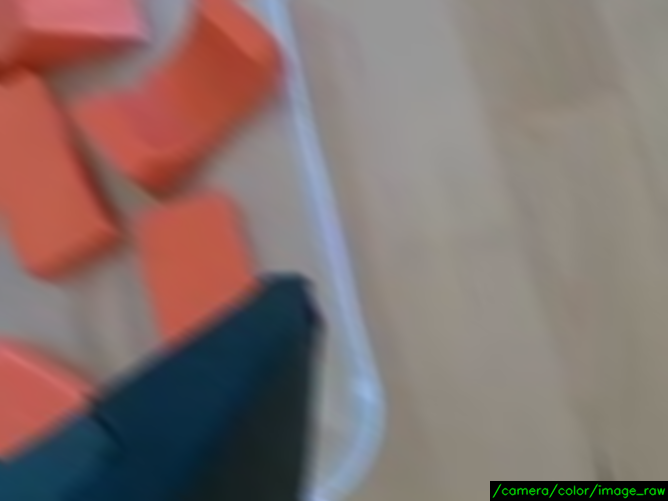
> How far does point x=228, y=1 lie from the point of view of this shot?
Roughly 330 mm
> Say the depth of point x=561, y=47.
Roughly 351 mm
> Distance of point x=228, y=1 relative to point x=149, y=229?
Roughly 75 mm
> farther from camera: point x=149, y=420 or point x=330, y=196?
Point x=330, y=196
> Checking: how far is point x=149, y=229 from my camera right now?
Roughly 336 mm
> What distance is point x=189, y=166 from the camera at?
Roughly 351 mm
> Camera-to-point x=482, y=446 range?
Roughly 330 mm
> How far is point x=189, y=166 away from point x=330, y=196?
Roughly 47 mm
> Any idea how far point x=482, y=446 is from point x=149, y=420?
Roughly 265 mm
